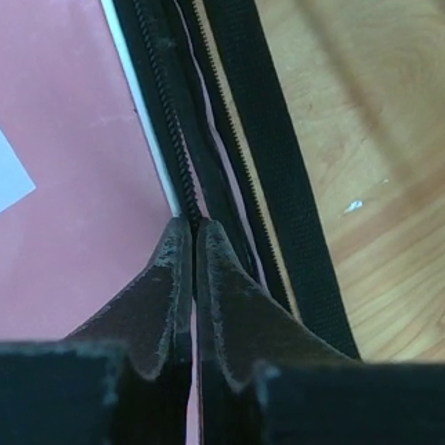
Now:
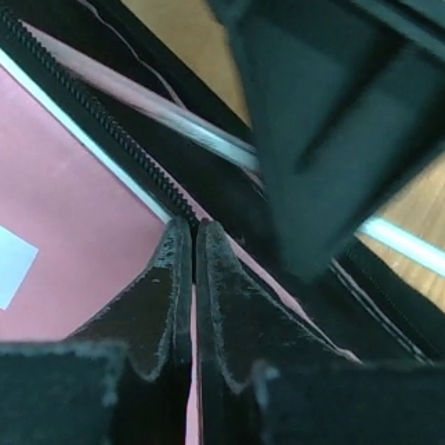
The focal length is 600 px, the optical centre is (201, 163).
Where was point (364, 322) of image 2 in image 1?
out of view
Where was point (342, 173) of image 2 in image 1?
out of view
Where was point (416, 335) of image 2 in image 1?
out of view
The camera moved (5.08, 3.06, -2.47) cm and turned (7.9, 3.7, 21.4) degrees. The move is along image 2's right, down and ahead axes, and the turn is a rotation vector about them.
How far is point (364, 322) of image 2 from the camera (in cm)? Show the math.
Same point in image 1: out of view, so can't triangulate
Depth by eye ≈ 25.1 cm
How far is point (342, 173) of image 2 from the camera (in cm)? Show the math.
Same point in image 1: out of view, so can't triangulate
Depth by eye ≈ 15.8 cm
